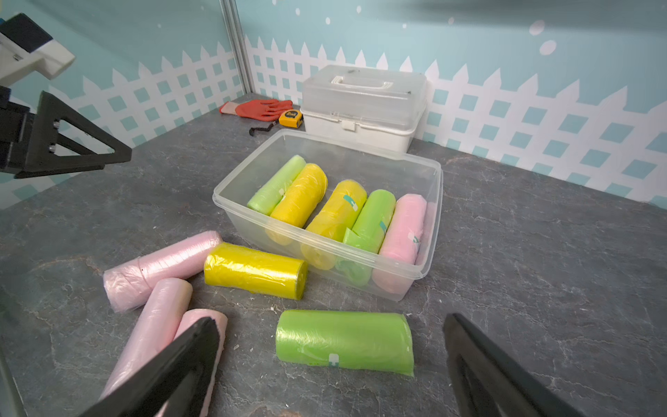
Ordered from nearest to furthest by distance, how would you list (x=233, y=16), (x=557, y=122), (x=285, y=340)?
(x=285, y=340) → (x=557, y=122) → (x=233, y=16)

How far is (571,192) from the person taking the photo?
446 mm

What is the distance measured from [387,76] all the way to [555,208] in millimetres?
403

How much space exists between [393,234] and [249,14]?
780 mm

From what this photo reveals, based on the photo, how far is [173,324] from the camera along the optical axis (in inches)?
10.45

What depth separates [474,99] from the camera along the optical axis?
0.517 metres

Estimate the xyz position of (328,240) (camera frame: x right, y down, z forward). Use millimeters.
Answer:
(-1, 42, 273)

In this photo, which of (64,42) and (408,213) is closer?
(408,213)

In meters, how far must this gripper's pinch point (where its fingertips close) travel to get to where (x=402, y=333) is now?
0.187

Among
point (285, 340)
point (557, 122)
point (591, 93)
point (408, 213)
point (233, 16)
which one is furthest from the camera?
point (233, 16)

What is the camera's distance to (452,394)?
244 millimetres

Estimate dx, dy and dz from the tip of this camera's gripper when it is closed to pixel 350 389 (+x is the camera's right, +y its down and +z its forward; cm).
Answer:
(2.2, 13.7, 15.5)

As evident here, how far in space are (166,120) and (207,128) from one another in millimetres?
148

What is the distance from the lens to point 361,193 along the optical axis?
0.385m

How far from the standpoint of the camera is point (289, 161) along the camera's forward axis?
0.454 m

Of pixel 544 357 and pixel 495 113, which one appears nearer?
pixel 544 357

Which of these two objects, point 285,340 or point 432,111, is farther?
point 432,111

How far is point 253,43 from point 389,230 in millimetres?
765

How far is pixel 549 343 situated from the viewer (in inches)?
10.75

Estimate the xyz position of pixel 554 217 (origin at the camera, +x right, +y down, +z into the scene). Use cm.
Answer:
(39.2, 2.5, 40.4)

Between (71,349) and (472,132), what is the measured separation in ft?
2.542

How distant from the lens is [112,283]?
288 millimetres

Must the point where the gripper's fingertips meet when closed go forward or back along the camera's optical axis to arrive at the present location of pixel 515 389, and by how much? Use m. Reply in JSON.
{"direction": "back", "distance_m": 0.033}

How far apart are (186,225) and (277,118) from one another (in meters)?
0.387

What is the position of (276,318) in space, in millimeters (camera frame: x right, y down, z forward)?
(-67, 140, 301)

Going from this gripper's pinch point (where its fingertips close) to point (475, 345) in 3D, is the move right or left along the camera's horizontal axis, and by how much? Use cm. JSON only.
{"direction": "right", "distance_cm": 4.9}

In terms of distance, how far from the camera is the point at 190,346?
0.257 feet
